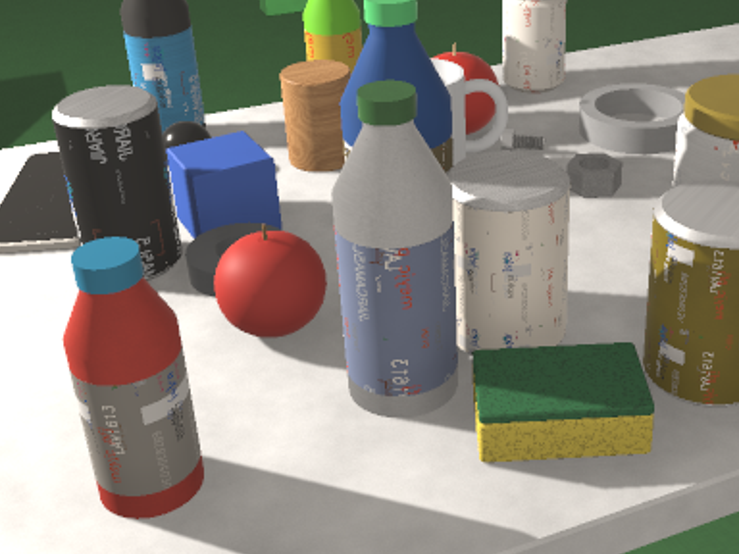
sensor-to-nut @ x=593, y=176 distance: 804 millimetres
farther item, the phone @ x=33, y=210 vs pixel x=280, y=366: the phone @ x=33, y=210
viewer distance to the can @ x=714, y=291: 547 millimetres
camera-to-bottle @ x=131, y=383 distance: 511 millimetres
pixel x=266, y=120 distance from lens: 984 millimetres
